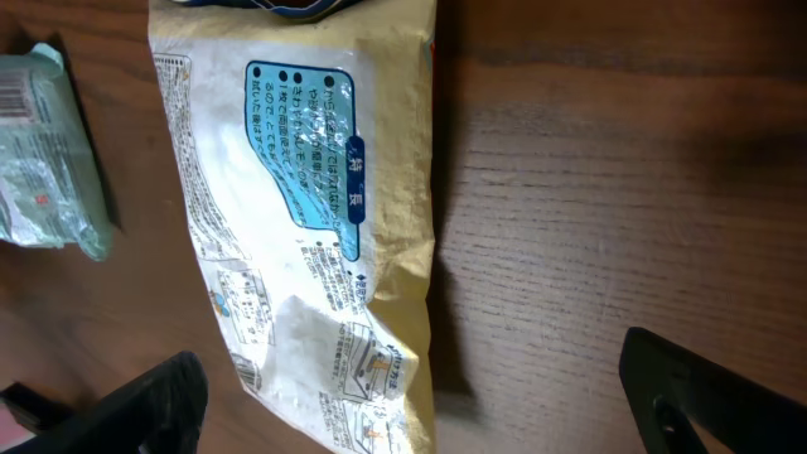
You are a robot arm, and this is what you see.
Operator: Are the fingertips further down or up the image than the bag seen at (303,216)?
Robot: down
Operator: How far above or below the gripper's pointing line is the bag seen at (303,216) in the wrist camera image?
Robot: up: 0.018 meters
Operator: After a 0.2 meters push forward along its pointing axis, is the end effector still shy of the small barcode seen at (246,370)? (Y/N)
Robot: N
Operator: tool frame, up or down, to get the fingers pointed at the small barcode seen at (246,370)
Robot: down
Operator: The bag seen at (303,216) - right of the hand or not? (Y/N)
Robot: N
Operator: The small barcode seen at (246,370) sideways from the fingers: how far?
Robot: left: 0.078 meters
